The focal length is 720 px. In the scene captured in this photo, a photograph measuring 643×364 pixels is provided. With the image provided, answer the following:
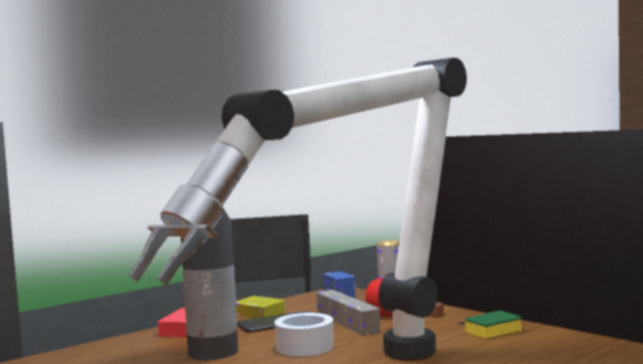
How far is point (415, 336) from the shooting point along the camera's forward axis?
3.838 ft

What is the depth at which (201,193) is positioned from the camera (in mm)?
870

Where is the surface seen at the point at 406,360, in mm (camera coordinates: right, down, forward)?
(138, 290, 1157)

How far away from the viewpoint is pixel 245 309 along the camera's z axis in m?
1.49

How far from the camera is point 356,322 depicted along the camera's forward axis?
4.362 feet

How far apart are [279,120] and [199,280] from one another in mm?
385

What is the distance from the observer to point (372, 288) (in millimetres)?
1427

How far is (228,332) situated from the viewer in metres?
1.22

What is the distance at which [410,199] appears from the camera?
1.20 m

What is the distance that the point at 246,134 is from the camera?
92.5cm

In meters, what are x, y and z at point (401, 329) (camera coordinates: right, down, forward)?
(0.131, 0.242, 1.174)

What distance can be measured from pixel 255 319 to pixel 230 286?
23.5cm

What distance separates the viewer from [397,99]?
1.14 m

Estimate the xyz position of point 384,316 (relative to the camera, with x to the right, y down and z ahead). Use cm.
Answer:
(12.7, 27.3, 144.1)
